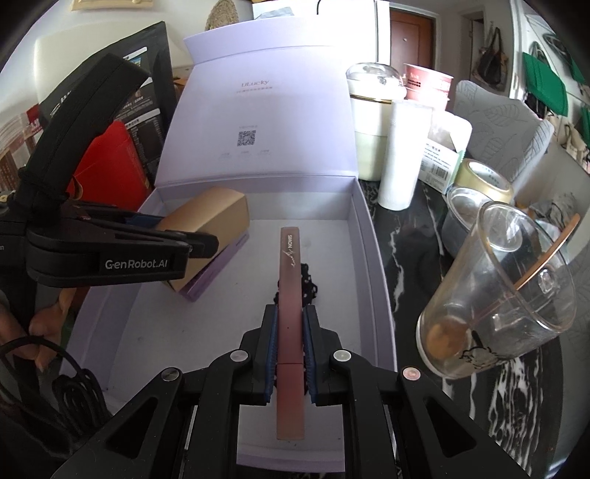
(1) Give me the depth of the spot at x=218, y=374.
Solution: Approximately 6.5 centimetres.
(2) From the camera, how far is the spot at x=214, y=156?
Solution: Approximately 21.4 centimetres.
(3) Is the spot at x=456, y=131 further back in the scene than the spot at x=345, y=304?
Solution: Yes
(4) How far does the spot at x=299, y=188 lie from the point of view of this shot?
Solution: Roughly 21.5 centimetres from the viewpoint.
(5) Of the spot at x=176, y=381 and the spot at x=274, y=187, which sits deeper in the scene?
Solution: The farther one is the spot at x=274, y=187.
